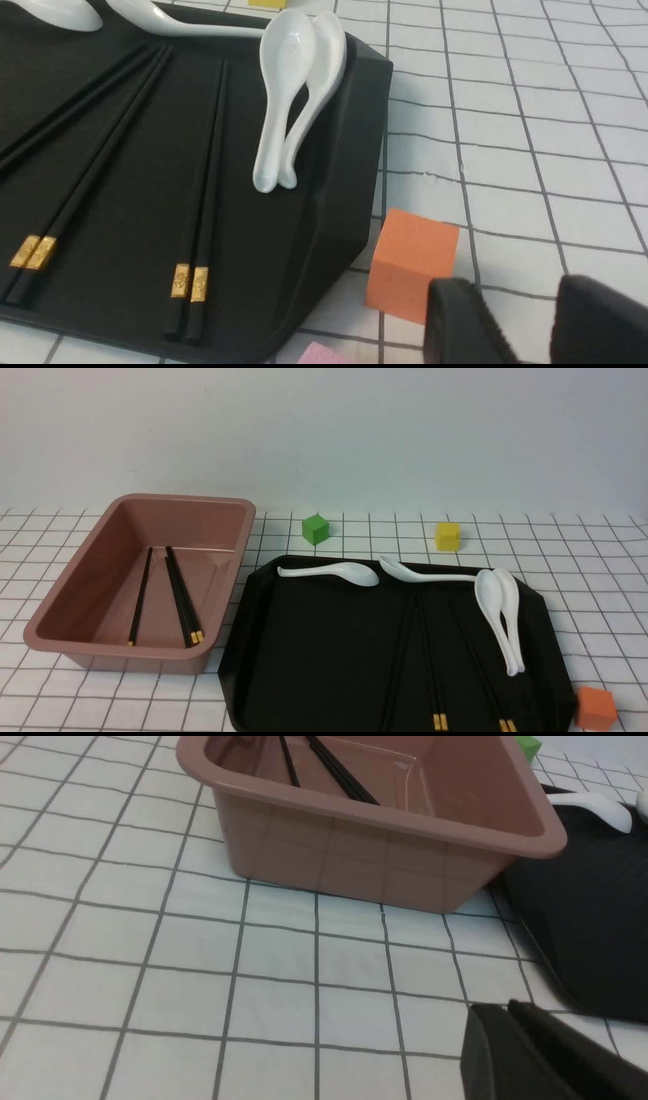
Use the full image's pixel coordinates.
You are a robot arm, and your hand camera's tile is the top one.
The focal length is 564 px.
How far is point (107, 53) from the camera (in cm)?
47.1
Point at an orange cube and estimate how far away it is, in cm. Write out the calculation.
Position in the image: (412, 259)
Endpoints: (398, 317), (425, 217)
Size in the image = sqrt((425 - 398)^2 + (317 - 217)^2) = 104 px
Physical size: about 5.3 cm
Depth = focal length * physical size / size in the image = 564 * 5.3 / 104 = 28.7 cm
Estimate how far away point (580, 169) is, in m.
0.397
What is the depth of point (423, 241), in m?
0.279
